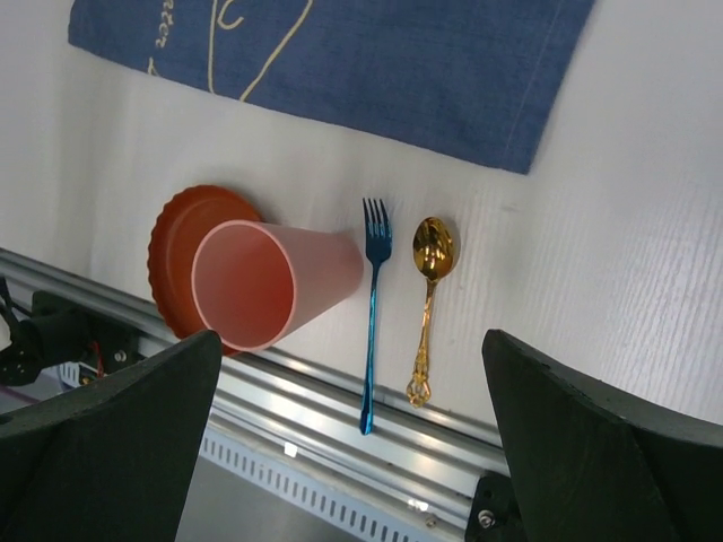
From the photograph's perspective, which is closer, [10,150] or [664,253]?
[664,253]

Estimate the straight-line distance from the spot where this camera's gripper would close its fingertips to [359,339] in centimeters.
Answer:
25.3

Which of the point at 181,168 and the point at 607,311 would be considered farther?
the point at 181,168

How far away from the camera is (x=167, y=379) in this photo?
10.6cm

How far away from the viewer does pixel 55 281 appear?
587 mm

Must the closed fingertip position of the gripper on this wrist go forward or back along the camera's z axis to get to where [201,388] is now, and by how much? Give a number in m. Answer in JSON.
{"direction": "back", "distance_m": 0.019}

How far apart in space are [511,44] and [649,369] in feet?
0.816

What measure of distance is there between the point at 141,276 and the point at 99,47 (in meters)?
0.262

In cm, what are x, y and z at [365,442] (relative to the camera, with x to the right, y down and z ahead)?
(0.4, 15.4, 40.7)

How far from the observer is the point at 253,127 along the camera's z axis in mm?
419

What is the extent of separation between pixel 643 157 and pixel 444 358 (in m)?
0.203

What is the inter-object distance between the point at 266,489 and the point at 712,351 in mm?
414

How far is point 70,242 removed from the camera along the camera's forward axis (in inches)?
22.24

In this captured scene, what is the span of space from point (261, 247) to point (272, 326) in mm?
63

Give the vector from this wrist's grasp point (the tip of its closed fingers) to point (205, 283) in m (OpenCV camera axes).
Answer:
(-0.106, -0.014, 0.160)

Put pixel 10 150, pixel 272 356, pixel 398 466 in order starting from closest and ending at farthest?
1. pixel 398 466
2. pixel 272 356
3. pixel 10 150

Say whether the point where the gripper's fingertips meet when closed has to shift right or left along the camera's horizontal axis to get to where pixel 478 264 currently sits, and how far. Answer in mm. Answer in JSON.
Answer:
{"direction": "right", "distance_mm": 95}

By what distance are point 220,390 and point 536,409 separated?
1.406 feet

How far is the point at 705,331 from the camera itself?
287mm

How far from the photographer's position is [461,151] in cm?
33.8

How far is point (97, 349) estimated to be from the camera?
54.3 centimetres

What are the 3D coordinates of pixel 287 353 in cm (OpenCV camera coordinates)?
(-7.3, 7.8, 43.7)

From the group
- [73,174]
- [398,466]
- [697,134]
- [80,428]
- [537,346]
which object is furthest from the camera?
[73,174]

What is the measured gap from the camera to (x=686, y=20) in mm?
271

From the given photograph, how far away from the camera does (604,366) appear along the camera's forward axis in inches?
12.41

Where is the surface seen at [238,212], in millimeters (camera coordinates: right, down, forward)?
(-121, -61, 437)

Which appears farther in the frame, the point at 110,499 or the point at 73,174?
the point at 73,174
